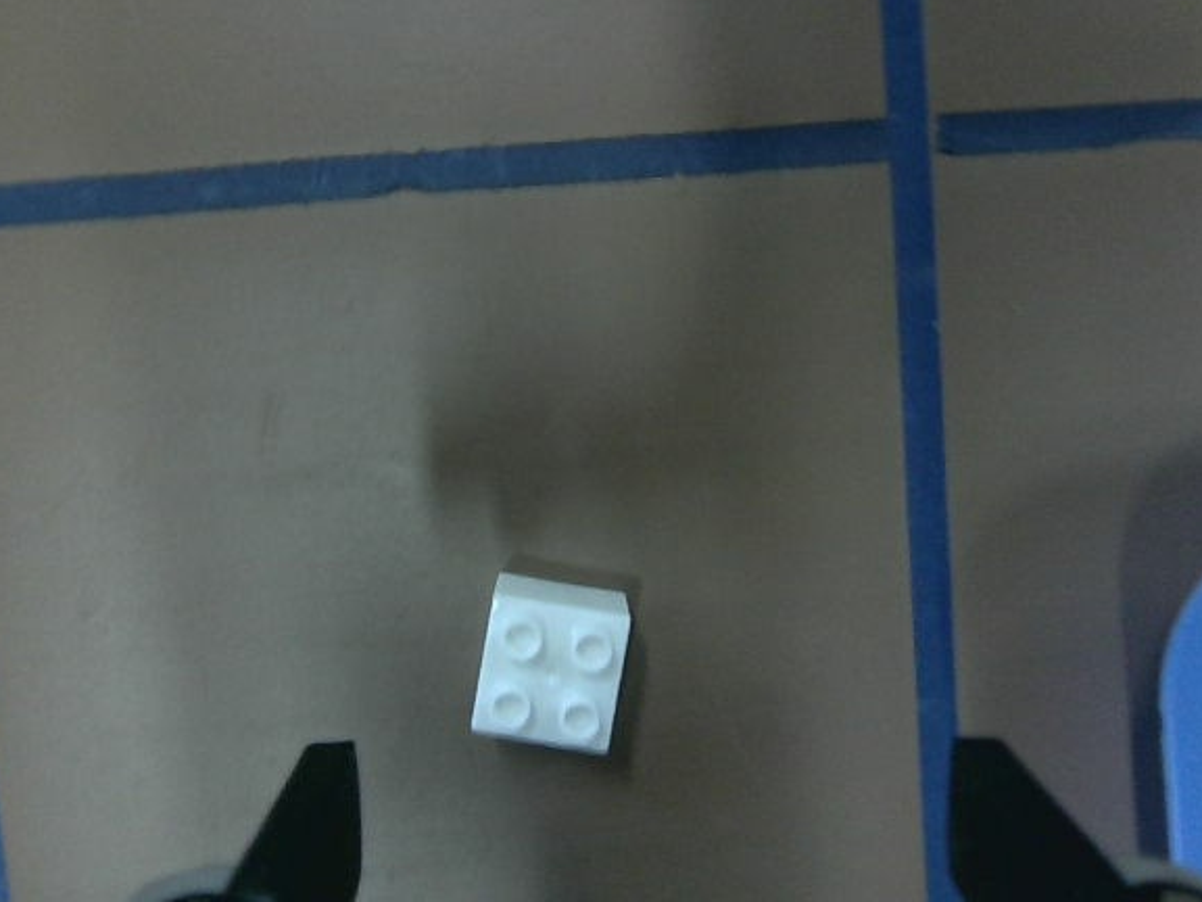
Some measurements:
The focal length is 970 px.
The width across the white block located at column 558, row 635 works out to 3.1 cm.
